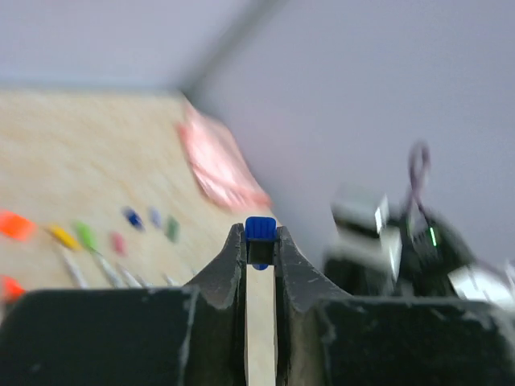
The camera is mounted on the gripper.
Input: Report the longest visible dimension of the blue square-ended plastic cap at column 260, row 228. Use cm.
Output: around 1.3 cm
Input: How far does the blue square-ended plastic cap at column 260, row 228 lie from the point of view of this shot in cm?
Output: 13.3 cm, roughly.
